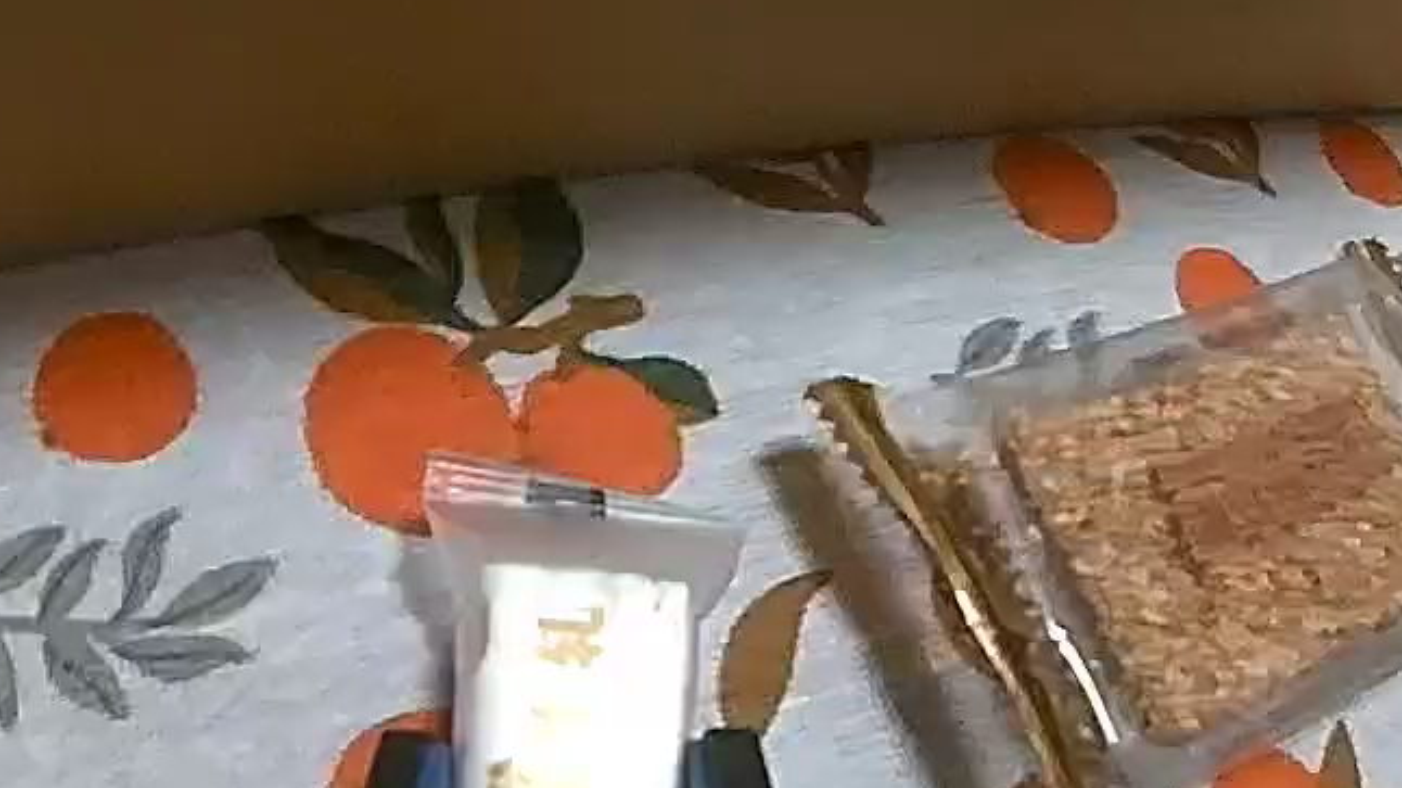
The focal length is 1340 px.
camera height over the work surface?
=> Around 140 millimetres
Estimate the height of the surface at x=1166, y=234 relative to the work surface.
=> Around 0 millimetres
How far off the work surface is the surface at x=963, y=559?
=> Around 17 millimetres
